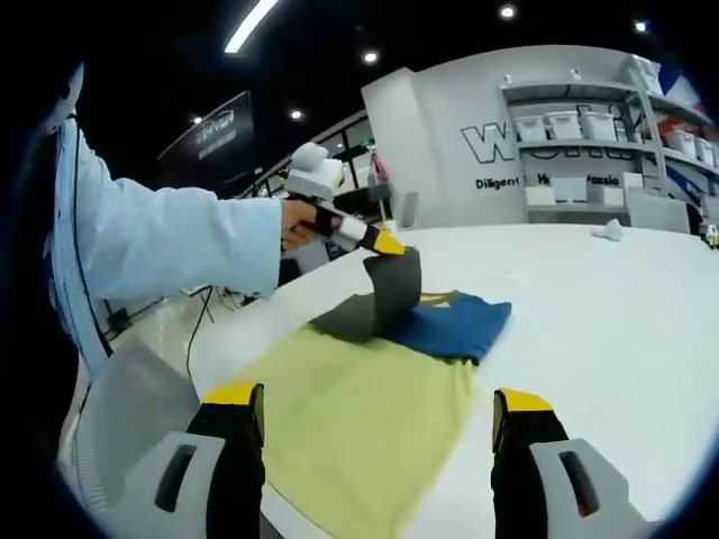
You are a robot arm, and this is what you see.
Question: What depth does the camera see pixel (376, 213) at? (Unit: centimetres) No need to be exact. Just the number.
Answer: 295

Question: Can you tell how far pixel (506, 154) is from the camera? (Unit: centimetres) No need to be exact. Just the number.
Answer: 202

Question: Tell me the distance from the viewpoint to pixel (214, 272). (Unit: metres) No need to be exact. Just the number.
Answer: 0.23

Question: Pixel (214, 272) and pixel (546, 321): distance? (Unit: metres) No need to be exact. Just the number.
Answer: 0.46

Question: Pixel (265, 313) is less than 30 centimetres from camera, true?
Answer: no

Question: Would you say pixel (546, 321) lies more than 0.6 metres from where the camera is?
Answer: no

